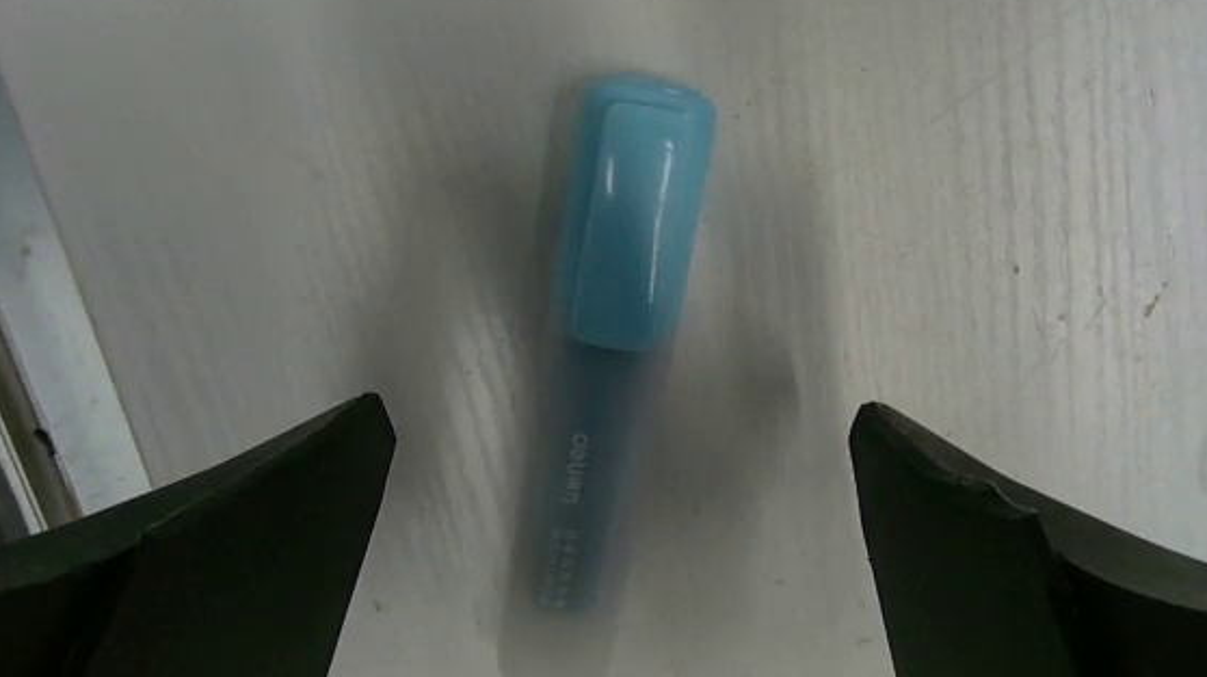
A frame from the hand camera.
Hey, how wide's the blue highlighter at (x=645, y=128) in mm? Roughly 20 millimetres
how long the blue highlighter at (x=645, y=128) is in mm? Roughly 101 millimetres
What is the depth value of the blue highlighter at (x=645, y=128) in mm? Roughly 139 millimetres
